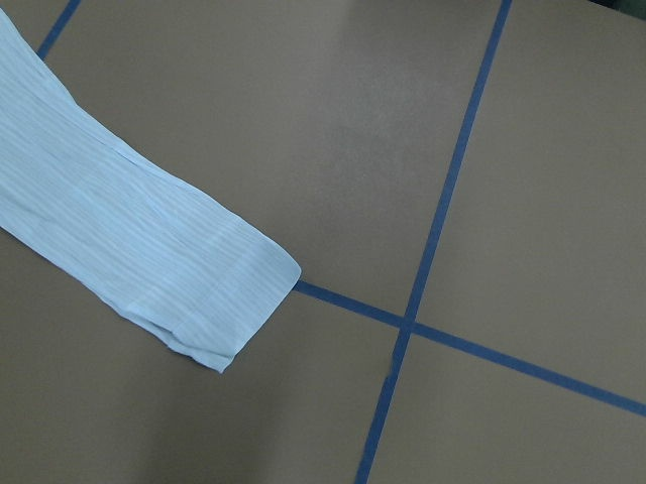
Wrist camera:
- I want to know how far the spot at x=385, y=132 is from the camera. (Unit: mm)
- ~442 mm
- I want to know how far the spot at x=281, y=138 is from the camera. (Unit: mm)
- ~432 mm
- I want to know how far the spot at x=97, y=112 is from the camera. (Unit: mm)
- ~423 mm
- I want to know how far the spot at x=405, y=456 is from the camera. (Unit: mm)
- ~374 mm
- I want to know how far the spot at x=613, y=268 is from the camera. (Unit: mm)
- ~428 mm
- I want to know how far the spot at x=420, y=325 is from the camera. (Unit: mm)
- ~400 mm
